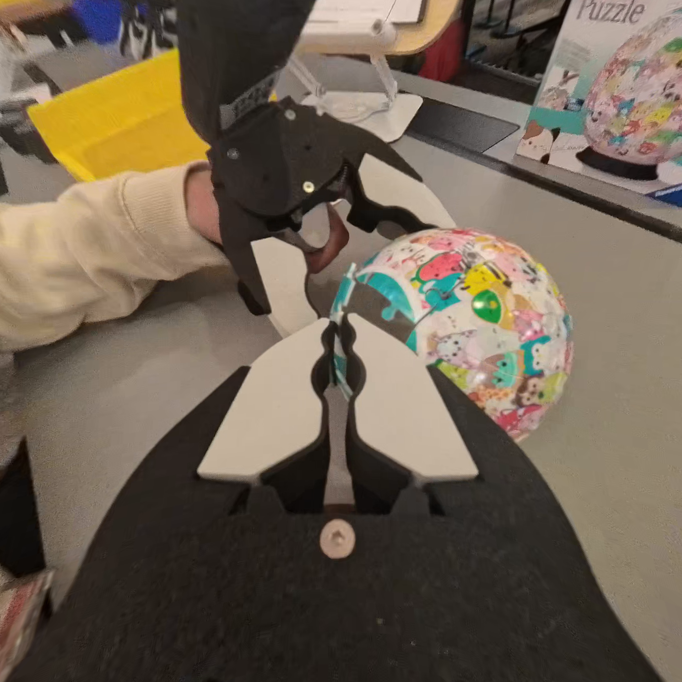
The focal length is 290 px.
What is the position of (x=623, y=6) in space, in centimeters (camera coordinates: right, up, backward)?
(24.9, 29.4, -25.2)

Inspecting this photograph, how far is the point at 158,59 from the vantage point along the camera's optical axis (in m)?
0.46

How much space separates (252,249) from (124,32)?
1379 millimetres

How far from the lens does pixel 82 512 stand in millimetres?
212

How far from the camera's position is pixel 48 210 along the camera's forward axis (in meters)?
0.23

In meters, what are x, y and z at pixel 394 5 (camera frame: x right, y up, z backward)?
(0.059, 0.366, -0.312)

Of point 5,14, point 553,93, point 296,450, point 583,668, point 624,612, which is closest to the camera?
point 583,668

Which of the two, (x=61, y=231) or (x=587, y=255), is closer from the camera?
(x=61, y=231)

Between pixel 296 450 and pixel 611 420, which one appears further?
pixel 611 420

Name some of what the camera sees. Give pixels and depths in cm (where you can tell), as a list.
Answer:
- yellow bin [118, 122]
- clear acrylic stand [401, 114]
- puzzle box [605, 96]: 29.3 cm
- cream sleeve [92, 254]: 23.1 cm

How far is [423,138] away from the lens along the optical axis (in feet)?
1.44

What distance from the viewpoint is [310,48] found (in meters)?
0.36

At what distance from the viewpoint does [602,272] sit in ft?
0.90

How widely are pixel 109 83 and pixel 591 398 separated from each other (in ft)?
2.38

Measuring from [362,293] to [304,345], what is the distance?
0.04m

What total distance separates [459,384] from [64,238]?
0.998 feet

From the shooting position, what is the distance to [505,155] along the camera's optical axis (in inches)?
15.36

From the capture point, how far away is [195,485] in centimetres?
6.1
